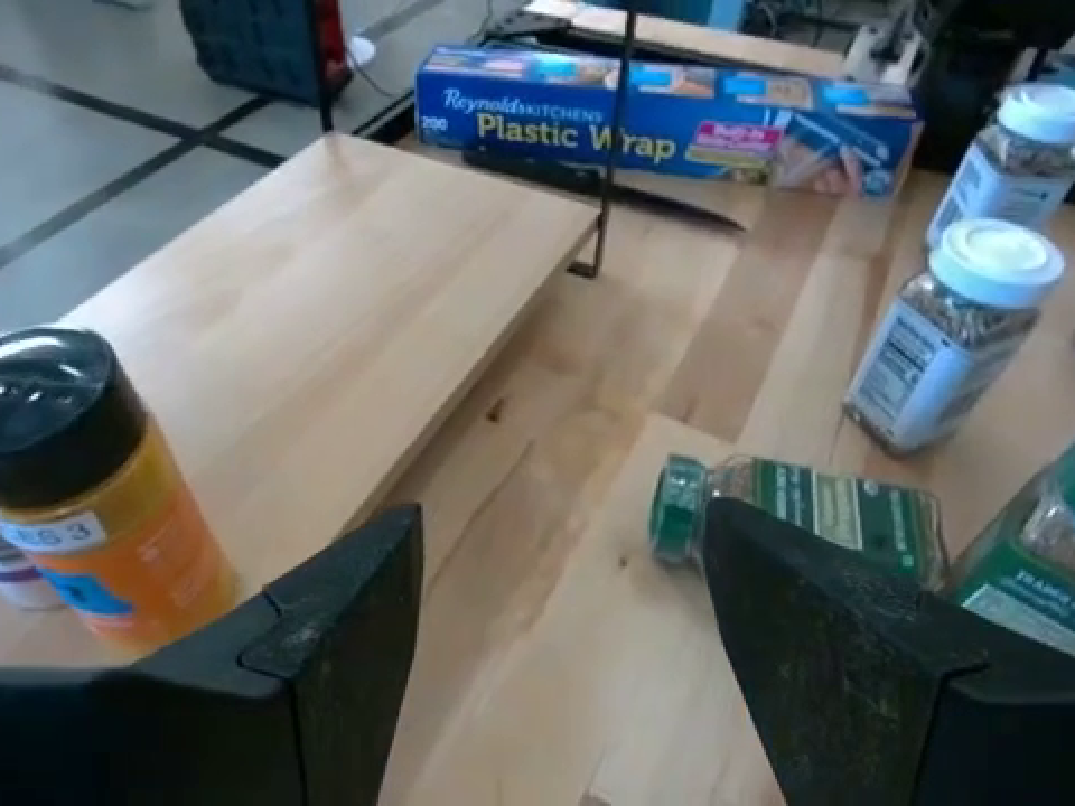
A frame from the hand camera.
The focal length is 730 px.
**Question:** Would a person carrying the orange-labelled jar at (41, 426) over to the white-lidded jar at (961, 316) have to move it toward the right or the left side of the photo?
**Answer:** right

**Question:** Is the white-lidded jar at (961, 316) too wide to fit in the gripper, which opens to 120 mm?
**Answer:** no

**Question:** Versus the orange-labelled jar at (41, 426), is the white-lidded jar at (961, 316) closer or farther in camera depth?
**Answer:** farther

